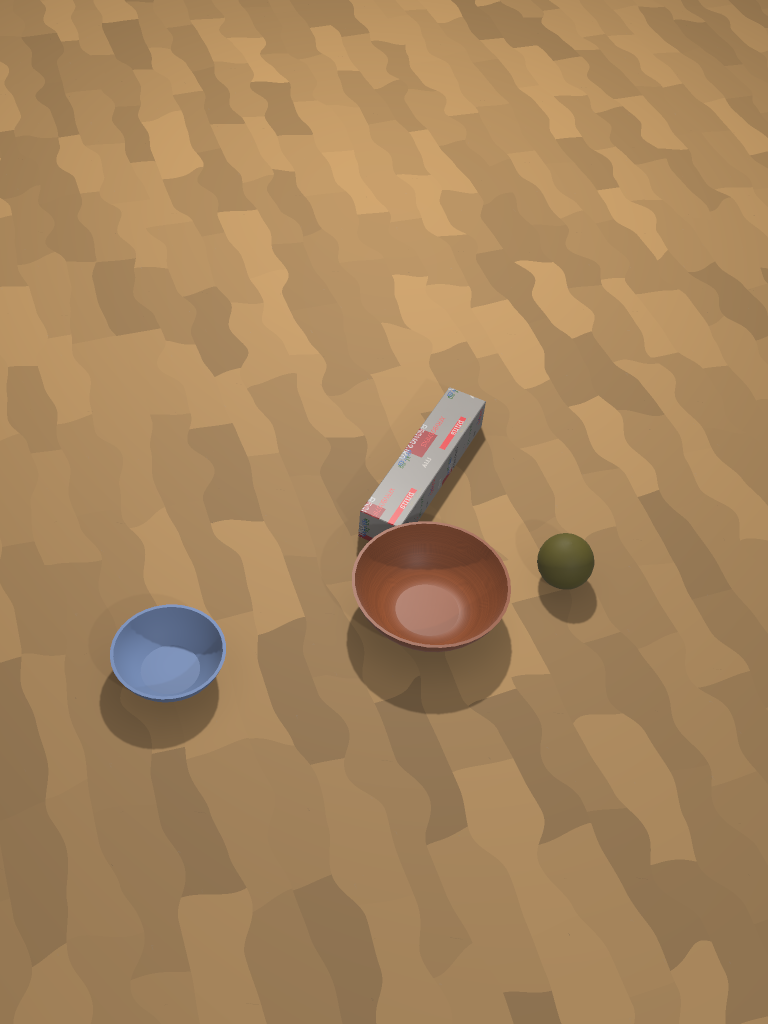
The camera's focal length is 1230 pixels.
Query: How far back from the lens is the bowl at <431, 586>? Use a full sentence.
Result: The range from the camera to the bowl at <431, 586> is 123 centimetres.
Query: Now find how far the bowl at <431, 586> is from the ball at <565, 561>. Use a full sentence.
Result: The ball at <565, 561> and the bowl at <431, 586> are 14 centimetres apart.
Query: the depth at the ball at <565, 561>? Use a full sentence.
Result: The depth at the ball at <565, 561> is 120 centimetres.
